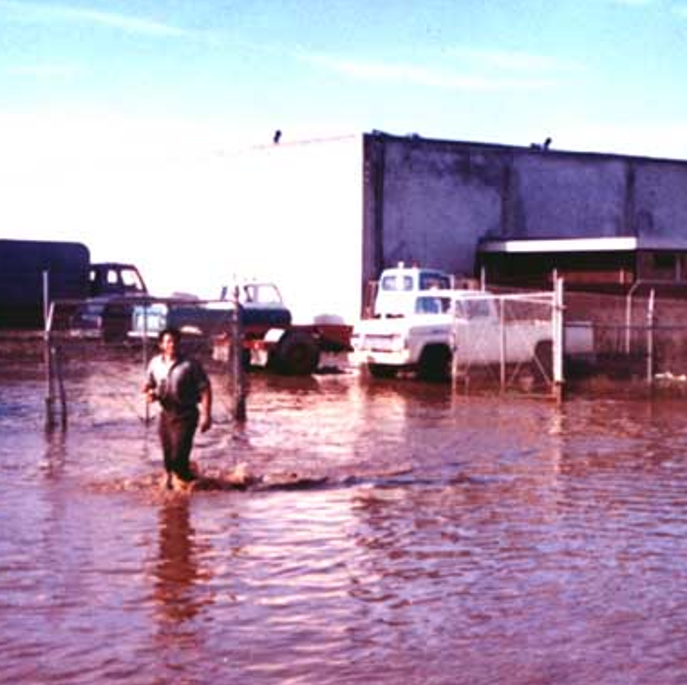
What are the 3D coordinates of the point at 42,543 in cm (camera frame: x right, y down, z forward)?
(-228, 152, 1086)

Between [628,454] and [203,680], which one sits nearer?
[203,680]

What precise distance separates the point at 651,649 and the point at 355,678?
5.74 ft

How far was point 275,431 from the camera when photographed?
18868mm

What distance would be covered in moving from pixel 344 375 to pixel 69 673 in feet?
72.5

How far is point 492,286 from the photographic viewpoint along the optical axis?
3806 cm

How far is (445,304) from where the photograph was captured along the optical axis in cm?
2745

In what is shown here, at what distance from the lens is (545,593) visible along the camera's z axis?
30.2 feet

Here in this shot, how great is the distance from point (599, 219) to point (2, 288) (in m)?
17.2

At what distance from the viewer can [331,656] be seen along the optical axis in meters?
7.66

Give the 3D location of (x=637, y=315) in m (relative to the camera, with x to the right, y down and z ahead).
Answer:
(6.71, -0.62, 32.57)

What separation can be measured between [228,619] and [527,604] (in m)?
1.88

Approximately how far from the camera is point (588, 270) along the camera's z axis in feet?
122

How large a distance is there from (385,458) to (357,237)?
68.7ft

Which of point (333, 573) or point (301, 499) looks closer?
point (333, 573)

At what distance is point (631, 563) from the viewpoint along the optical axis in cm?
1018

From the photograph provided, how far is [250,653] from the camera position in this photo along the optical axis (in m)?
7.74

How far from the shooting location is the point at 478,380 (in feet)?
85.1

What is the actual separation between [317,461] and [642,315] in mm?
18195

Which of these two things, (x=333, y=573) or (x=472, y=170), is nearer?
(x=333, y=573)

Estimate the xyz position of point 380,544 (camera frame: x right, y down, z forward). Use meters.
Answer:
(0.28, 1.54, 10.86)

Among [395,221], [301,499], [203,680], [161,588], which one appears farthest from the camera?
[395,221]

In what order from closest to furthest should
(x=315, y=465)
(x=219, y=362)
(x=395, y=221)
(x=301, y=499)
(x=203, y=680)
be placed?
1. (x=203, y=680)
2. (x=301, y=499)
3. (x=315, y=465)
4. (x=219, y=362)
5. (x=395, y=221)
